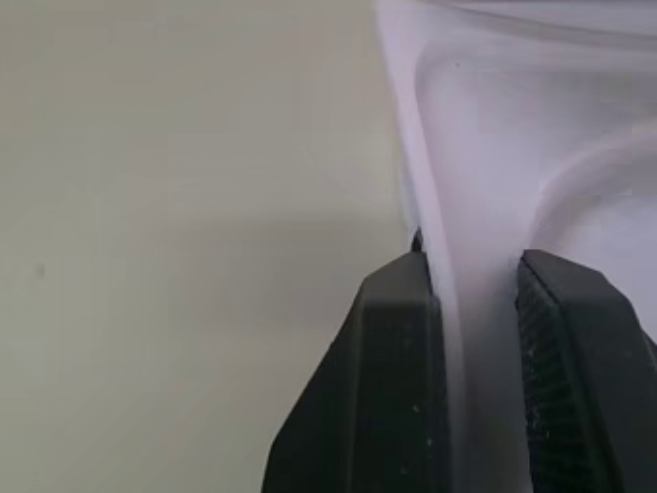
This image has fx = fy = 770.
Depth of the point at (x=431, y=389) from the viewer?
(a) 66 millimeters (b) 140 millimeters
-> (a) 66 millimeters
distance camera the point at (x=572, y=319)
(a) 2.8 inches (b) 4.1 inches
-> (a) 2.8 inches
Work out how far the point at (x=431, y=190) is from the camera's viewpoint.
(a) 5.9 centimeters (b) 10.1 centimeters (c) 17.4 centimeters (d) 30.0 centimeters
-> (b) 10.1 centimeters
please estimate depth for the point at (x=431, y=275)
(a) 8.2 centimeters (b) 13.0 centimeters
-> (a) 8.2 centimeters
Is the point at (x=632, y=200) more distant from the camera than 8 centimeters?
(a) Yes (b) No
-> (a) Yes
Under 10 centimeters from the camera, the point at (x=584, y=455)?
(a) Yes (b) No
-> (a) Yes
